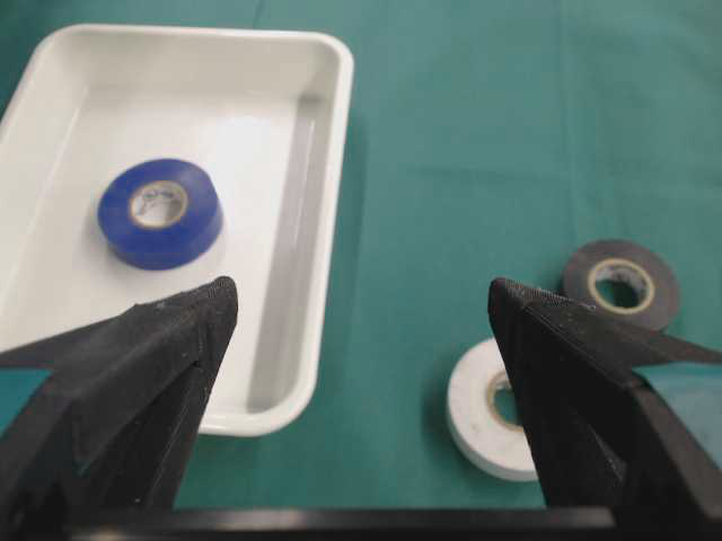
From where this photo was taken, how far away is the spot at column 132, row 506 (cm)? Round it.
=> The camera is 12 cm from the spot at column 132, row 506.
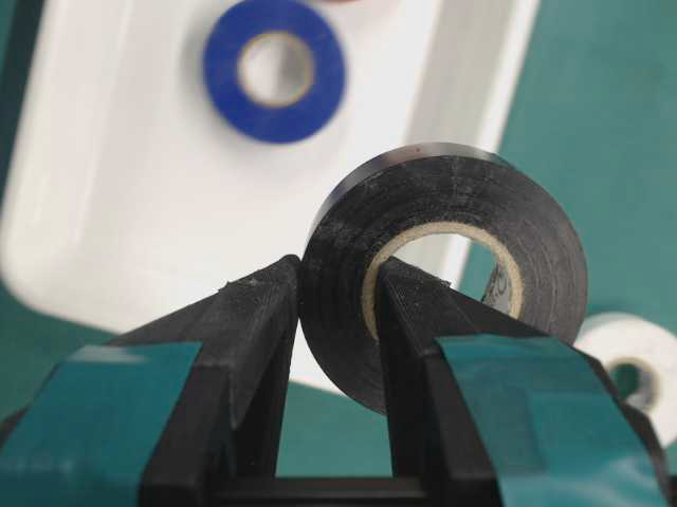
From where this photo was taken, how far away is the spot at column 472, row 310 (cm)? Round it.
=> The camera is 12 cm from the spot at column 472, row 310.
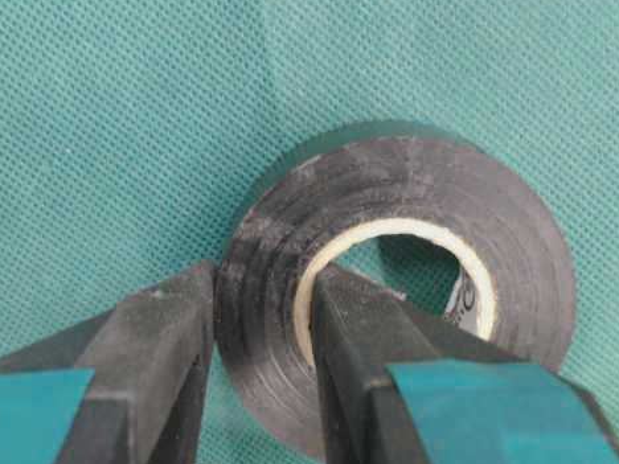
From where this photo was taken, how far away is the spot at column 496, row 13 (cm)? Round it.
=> The camera is 16 cm from the spot at column 496, row 13.
